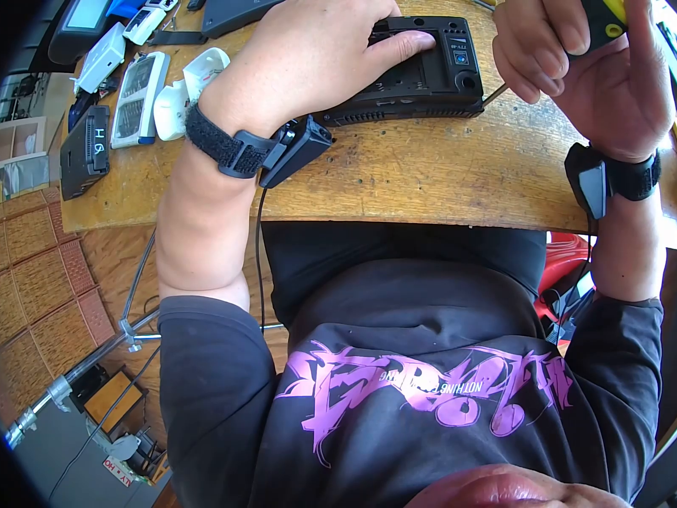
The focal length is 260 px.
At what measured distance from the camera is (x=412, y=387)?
23.5cm

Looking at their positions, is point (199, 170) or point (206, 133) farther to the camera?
point (199, 170)

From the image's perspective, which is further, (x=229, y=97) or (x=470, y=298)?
(x=470, y=298)

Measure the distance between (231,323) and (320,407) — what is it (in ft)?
0.428

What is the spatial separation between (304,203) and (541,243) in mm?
426

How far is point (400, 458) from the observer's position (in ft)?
0.534

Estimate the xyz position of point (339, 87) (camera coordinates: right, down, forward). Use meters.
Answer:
(-0.002, -0.108, 0.145)

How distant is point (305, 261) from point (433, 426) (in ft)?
1.064

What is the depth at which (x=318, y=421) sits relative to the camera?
0.213 metres

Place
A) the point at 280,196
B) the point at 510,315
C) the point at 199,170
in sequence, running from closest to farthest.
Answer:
1. the point at 199,170
2. the point at 280,196
3. the point at 510,315

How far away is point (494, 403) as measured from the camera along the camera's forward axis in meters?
0.202

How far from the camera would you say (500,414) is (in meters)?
0.184

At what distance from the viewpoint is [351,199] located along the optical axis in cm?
24.8

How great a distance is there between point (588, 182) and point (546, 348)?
0.741 feet

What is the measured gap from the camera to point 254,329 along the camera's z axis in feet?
0.957

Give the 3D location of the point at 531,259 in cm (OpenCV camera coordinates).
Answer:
(33.9, 0.8, 36.7)

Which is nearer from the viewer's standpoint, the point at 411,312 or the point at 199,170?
the point at 199,170

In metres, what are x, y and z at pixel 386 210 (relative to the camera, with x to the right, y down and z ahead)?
(0.046, -0.042, 0.244)

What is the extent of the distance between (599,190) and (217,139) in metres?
0.277

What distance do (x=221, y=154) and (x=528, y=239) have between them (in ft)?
1.506

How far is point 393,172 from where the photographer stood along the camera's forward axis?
23.3 centimetres

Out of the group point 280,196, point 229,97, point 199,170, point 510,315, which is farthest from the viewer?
point 510,315

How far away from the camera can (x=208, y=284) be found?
25.6 centimetres
